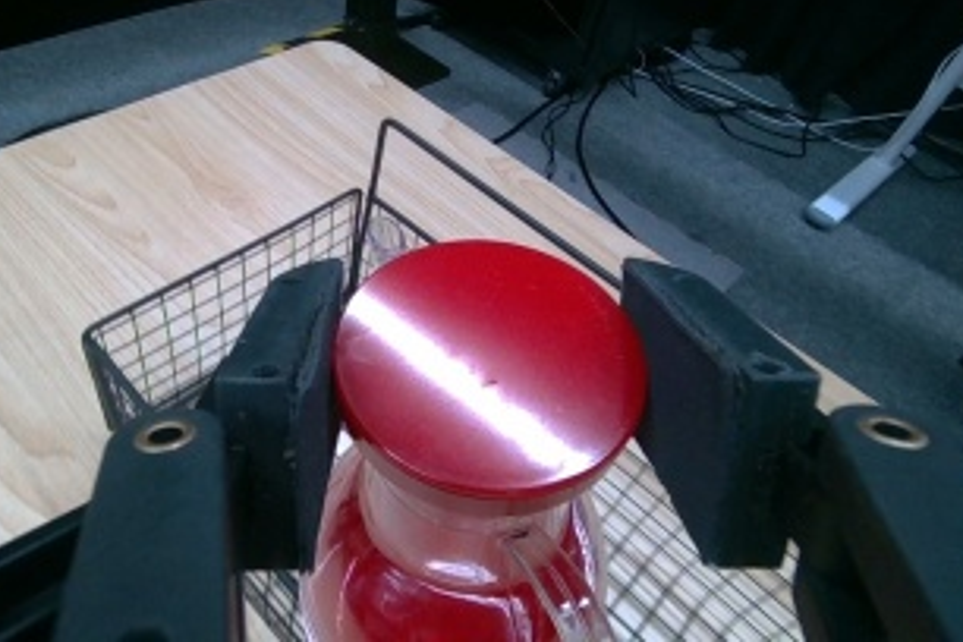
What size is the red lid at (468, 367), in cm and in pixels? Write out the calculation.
Actual size: about 3.6 cm
Endpoints: (339, 351), (645, 389)
Size in the image = sqrt((645 - 339)^2 + (389 - 351)^2) = 308 px
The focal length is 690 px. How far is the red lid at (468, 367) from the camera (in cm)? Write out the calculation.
Distance = focal length * actual size / size in the image = 690 * 3.6 / 308 = 8.1 cm
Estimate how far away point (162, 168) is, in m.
0.441
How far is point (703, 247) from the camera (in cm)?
142.2
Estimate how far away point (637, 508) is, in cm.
32.3
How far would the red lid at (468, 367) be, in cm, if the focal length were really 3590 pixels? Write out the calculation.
Distance = focal length * actual size / size in the image = 3590 * 3.6 / 308 = 42.0 cm
